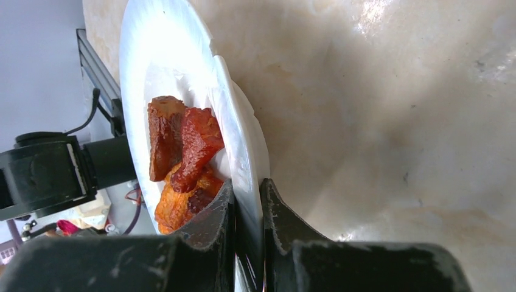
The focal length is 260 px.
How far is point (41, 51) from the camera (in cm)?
47.8
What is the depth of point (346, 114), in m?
0.126
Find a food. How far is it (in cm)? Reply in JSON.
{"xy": [167, 107], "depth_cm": 17.8}
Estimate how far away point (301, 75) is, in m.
0.140
